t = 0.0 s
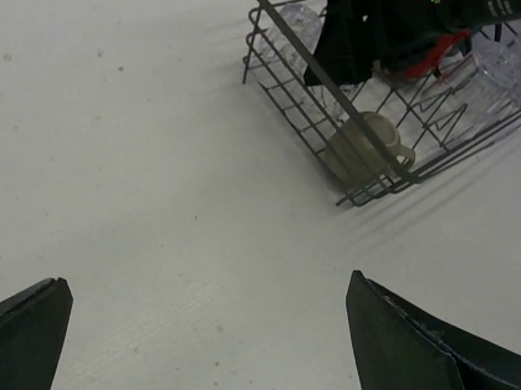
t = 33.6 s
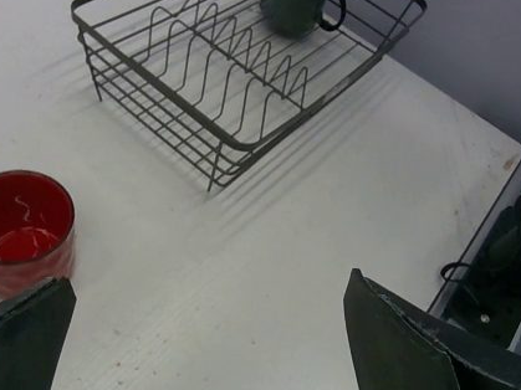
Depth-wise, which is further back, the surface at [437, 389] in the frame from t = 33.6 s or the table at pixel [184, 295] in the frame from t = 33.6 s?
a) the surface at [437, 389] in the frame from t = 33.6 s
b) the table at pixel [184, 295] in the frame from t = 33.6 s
b)
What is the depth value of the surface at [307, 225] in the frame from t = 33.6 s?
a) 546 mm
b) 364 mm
a)
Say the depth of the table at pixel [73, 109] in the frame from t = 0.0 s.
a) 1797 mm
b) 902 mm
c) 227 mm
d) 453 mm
d)
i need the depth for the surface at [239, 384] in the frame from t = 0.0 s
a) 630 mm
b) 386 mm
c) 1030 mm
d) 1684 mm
b)
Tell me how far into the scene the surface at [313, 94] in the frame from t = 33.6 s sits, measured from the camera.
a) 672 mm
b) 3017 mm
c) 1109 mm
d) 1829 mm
a)
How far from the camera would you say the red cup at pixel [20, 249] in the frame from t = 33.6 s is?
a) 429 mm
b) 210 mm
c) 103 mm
a)
